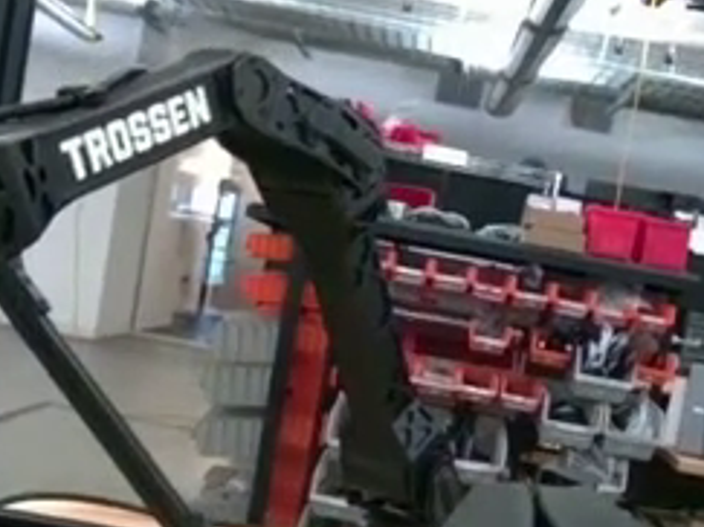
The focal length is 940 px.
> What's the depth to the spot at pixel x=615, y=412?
224 cm
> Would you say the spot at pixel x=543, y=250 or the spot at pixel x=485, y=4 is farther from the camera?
the spot at pixel x=485, y=4
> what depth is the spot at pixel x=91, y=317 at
455 cm
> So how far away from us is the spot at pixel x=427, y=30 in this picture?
465 cm
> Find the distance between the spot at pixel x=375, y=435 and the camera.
68 cm
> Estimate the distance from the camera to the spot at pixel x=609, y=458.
210 cm
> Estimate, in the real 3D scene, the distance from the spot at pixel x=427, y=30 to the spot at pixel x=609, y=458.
301 cm
